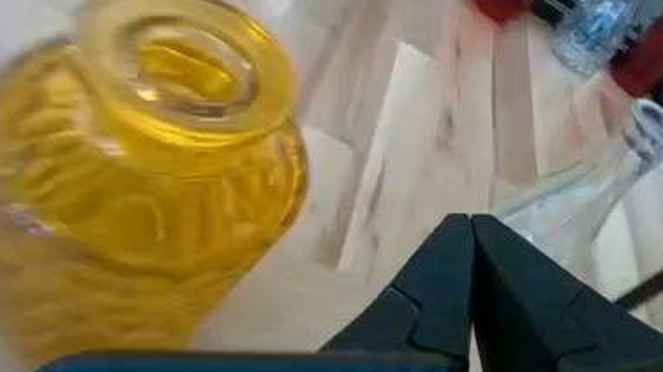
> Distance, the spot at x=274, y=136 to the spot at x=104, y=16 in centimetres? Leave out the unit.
4.1
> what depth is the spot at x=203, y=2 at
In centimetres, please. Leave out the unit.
13.7
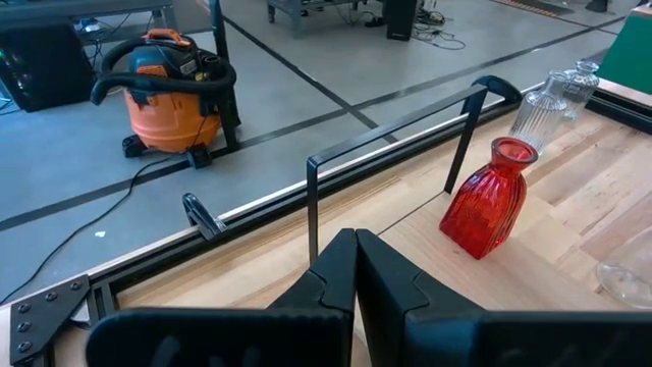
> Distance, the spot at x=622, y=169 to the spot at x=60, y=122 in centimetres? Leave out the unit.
273.4
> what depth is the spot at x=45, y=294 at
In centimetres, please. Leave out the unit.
30.8
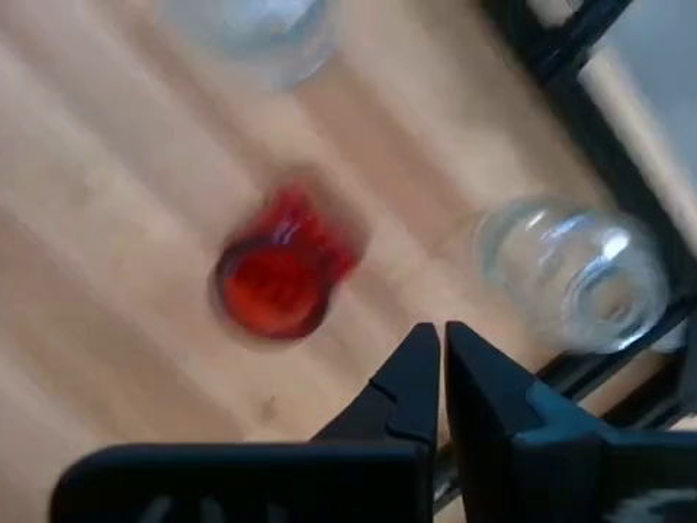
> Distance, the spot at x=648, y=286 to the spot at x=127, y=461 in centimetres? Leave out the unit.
19.4
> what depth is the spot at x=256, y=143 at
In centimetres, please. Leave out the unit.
24.7
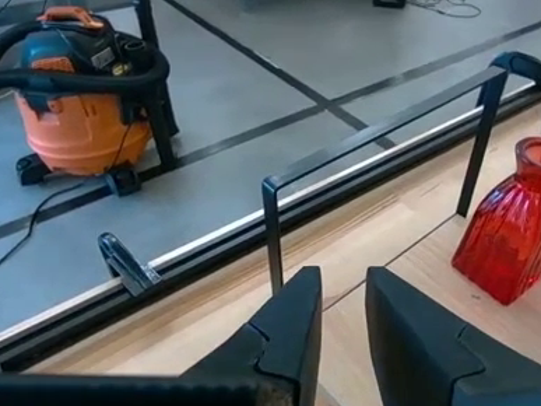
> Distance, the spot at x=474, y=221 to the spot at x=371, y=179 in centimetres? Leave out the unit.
17.9
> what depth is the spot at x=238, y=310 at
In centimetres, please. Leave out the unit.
37.9
